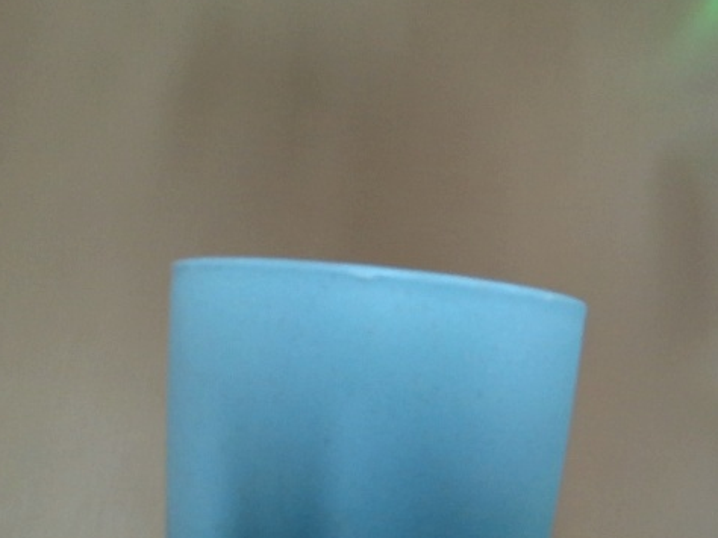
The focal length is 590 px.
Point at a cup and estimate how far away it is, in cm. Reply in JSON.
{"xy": [367, 496], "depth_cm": 8.5}
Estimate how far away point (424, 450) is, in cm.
8.6
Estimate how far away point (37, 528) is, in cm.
35.6
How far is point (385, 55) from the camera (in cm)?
53.5
